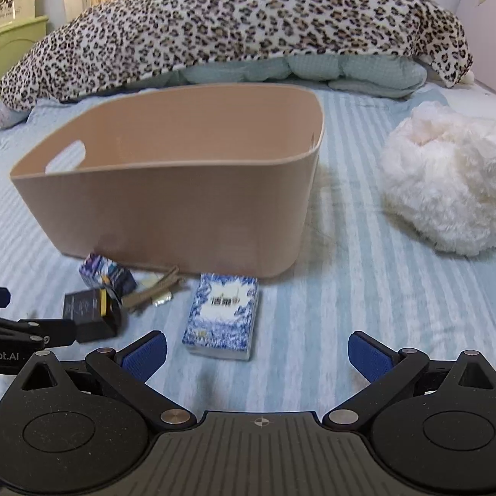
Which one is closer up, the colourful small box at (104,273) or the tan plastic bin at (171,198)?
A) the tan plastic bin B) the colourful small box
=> A)
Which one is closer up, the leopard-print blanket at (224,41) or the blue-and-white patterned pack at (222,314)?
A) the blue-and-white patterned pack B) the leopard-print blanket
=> A)
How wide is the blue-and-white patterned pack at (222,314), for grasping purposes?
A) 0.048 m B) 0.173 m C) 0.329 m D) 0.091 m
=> A)
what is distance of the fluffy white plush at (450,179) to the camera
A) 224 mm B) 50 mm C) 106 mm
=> A)
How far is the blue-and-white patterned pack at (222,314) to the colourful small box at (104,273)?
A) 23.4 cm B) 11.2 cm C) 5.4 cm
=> B)
